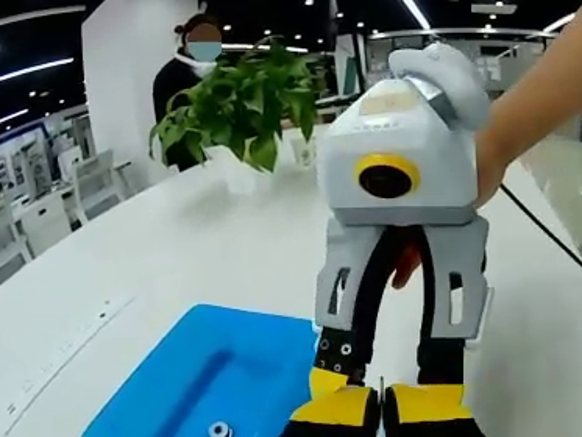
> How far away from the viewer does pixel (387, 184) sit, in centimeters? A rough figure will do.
13
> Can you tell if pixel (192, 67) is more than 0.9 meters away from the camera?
Yes.
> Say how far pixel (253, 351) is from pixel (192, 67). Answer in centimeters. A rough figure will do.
144
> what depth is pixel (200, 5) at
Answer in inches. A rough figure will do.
132
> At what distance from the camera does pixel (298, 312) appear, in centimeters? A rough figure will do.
32
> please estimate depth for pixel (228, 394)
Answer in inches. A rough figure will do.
9
